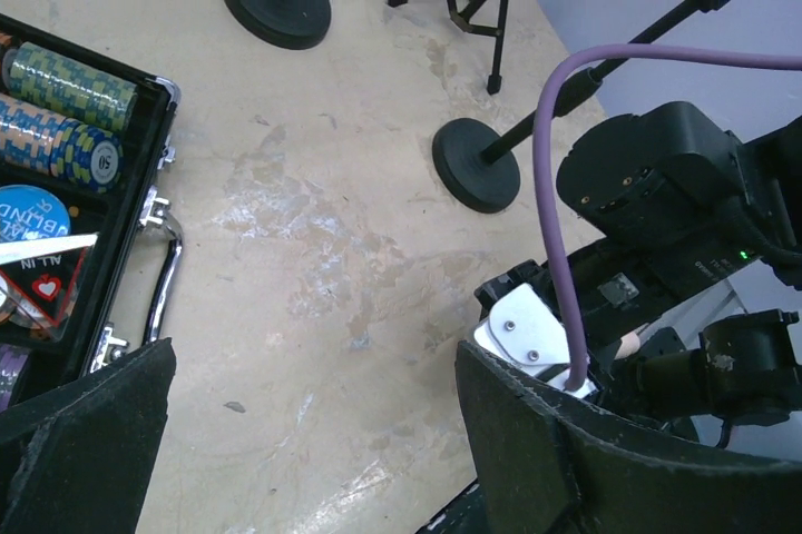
- Lateral shift needed to align the end effector with the clip stand at (289, 22)?
- 3.9 cm left.
- How far ahead of your fingertips is the clip stand at (289, 22), counting only the way the gripper faces?
- 39.1 cm.
